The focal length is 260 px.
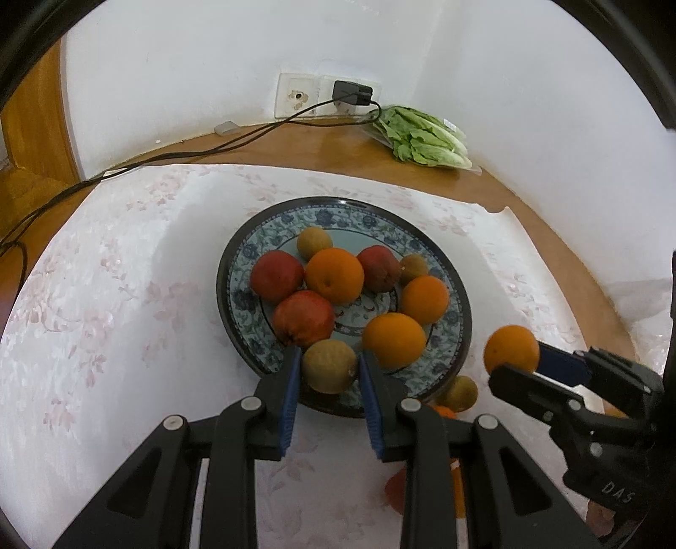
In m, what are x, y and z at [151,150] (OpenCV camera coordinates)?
(-0.255, -0.204, 0.276)

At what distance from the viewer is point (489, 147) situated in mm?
478

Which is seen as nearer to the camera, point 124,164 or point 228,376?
point 228,376

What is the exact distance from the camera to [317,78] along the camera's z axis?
36.0 centimetres

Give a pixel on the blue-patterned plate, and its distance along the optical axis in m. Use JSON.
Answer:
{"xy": [271, 237], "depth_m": 0.187}

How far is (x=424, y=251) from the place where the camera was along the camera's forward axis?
209 mm

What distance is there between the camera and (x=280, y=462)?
10.9 cm

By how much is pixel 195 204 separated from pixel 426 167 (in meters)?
0.367

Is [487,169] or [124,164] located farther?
[487,169]

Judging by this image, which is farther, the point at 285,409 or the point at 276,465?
the point at 276,465

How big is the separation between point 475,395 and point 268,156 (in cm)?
33.5

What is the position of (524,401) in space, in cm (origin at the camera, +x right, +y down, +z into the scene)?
(9.2, 5.2, 8.8)

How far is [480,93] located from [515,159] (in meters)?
0.186

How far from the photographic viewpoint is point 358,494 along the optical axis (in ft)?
0.343

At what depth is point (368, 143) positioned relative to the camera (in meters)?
0.392

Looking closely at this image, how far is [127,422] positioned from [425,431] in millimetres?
145

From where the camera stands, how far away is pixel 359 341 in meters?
0.157

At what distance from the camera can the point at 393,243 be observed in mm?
215
